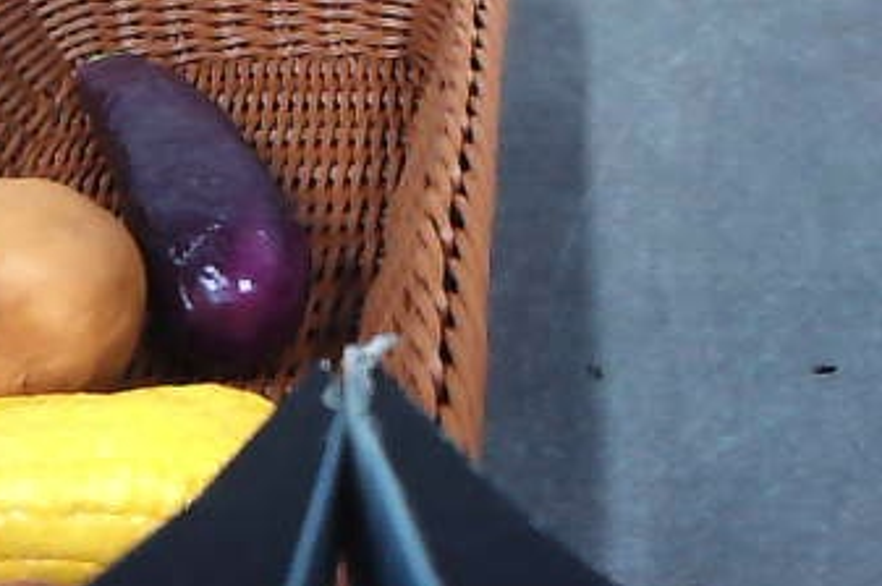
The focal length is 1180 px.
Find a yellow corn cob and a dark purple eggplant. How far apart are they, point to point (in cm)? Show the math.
Yellow corn cob: at (17, 485), depth ≈ 21.7 cm
Dark purple eggplant: at (226, 249), depth ≈ 26.9 cm
Gap in the image plane ≈ 5.1 cm
Depth gap = 26.9 - 21.7 = 5.2 cm
Distance = √(gap in the image plane² + depth gap²) = √(5.1² + 5.2²) = 7.3 cm
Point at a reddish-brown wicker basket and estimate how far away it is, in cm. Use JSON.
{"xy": [336, 6], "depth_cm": 40.5}
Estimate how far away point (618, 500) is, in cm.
25.9
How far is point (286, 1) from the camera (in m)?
0.408
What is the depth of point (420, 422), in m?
0.111
